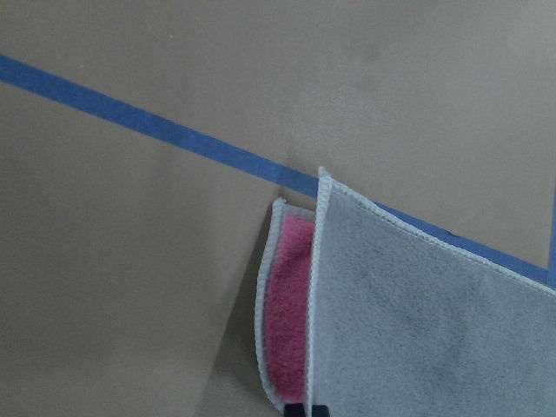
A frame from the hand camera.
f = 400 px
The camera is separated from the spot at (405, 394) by 20.5 cm.
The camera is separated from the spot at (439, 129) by 24.8 cm.
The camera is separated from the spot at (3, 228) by 15.1 cm.
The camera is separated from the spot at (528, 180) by 27.9 cm.
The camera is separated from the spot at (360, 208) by 20.4 cm.
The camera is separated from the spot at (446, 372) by 21.6 cm.
